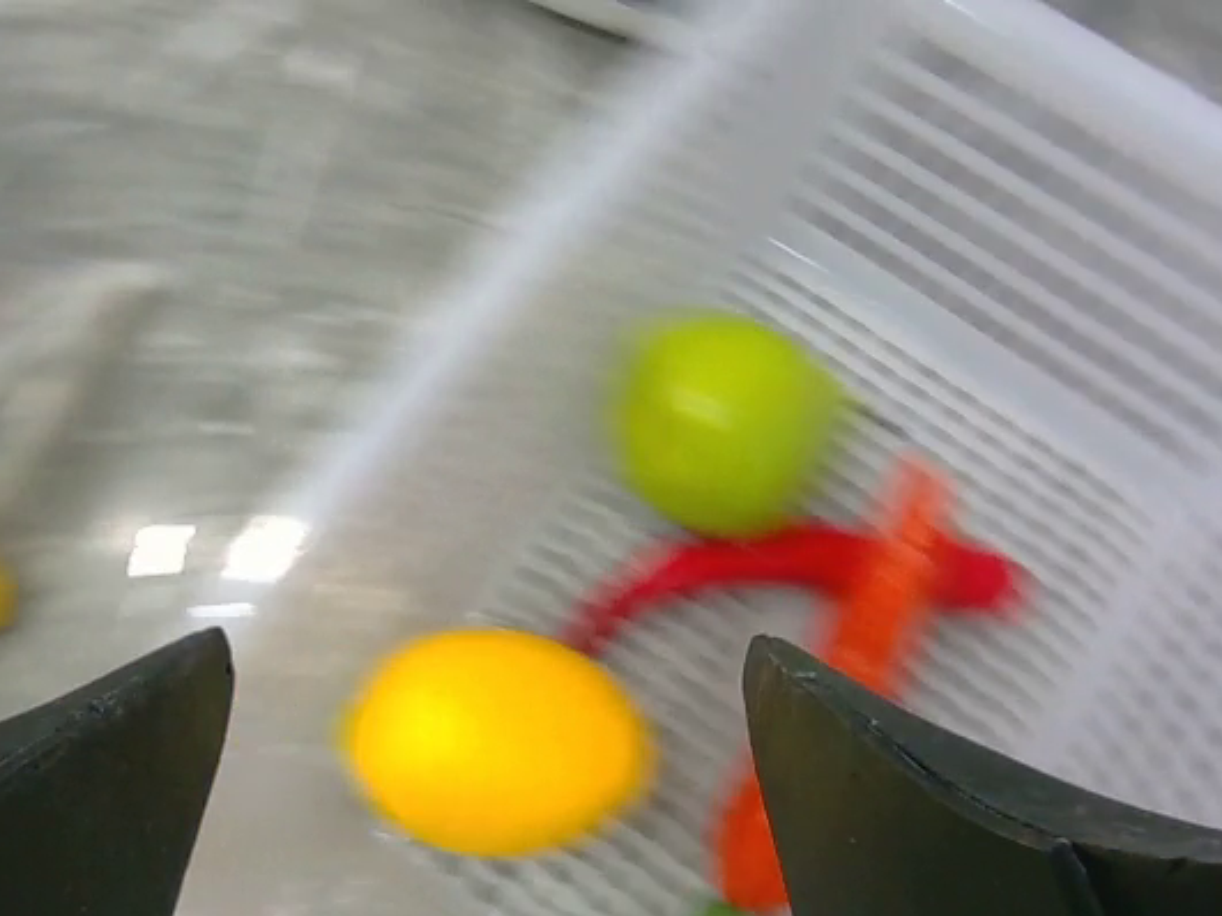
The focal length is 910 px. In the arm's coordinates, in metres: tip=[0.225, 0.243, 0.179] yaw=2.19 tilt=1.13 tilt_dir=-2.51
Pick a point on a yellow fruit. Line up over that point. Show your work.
Yellow fruit: at (493, 742)
Where the gripper would land: (505, 709)
Gap right in the image ≈ -0.003 m
Gap up in the image ≈ -0.010 m
Image right, in the arm's axes = (cos(yaw), sin(yaw)) = (cos(2.19), sin(2.19)) = (-0.580, 0.814)
Image up, in the arm's axes = (-sin(yaw), cos(yaw)) = (-0.814, -0.580)
Move = gap right · image right + gap up · image up = -0.003 · (-0.580, 0.814) + (-0.010) · (-0.814, -0.580) = (0.010, 0.003) m
Target = tip + move = (0.225, 0.243) + (0.010, 0.003) = (0.235, 0.246) m
Distance to move = √(0.010² + 0.003²) = 0.010 m
Already lined up (within 0.02 m)? 0.010 < 0.02, so yes
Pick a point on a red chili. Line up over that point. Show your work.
Red chili: at (806, 553)
Where the gripper would land: (505, 709)
Gap right in the image ≈ 0.100 m
Gap up in the image ≈ 0.056 m
Image right, in the arm's axes = (cos(yaw), sin(yaw)) = (cos(2.19), sin(2.19)) = (-0.580, 0.814)
Image up, in the arm's axes = (-sin(yaw), cos(yaw)) = (-0.814, -0.580)
Move = gap right · image right + gap up · image up = 0.100 · (-0.580, 0.814) + 0.056 · (-0.814, -0.580) = (-0.104, 0.049) m
Target = tip + move = (0.225, 0.243) + (-0.104, 0.049) = (0.121, 0.292) m
Distance to move = √((-0.104)² + 0.049²) = 0.115 m
Already lined up (within 0.02 m)? 0.115 ≥ 0.02, so no
